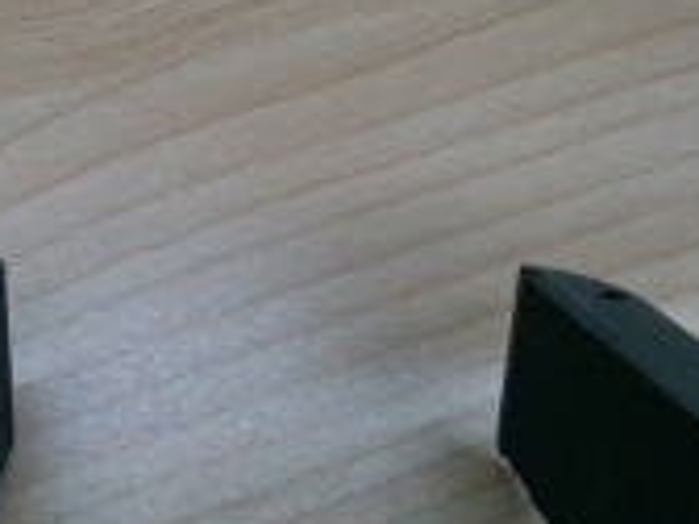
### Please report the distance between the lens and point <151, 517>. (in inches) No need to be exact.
4 in

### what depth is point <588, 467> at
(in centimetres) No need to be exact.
9 cm

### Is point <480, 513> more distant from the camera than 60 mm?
Yes

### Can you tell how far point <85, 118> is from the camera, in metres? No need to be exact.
0.13 m

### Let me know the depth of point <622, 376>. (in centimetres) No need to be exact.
8 cm

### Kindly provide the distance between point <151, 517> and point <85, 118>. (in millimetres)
60 mm

